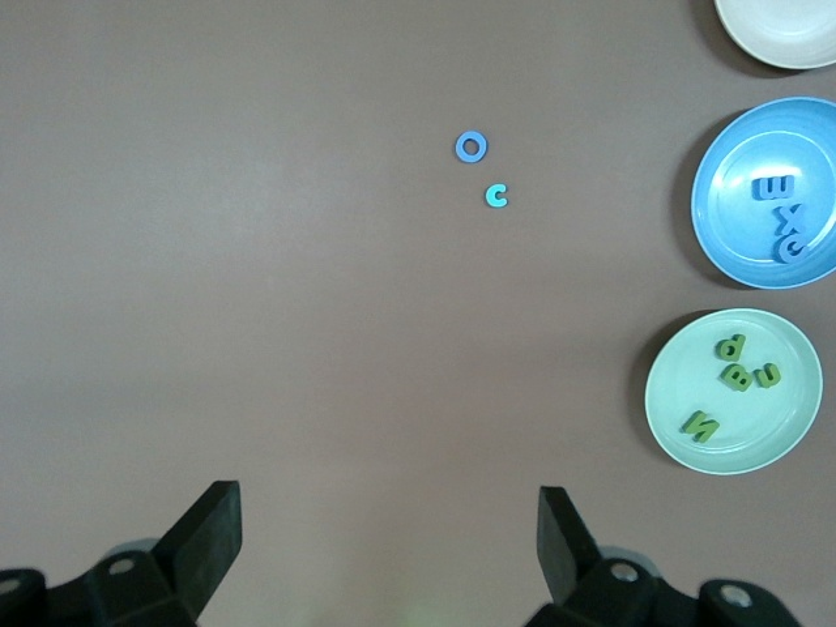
Input: Turning the photo upside down by spinning it 180 degrees, on which side would the blue plate at column 764, row 183 appear, right or left?
Output: Left
Input: If this photo were mirrored left to right, would the blue plate at column 764, row 183 end up on the left half?
Output: Yes
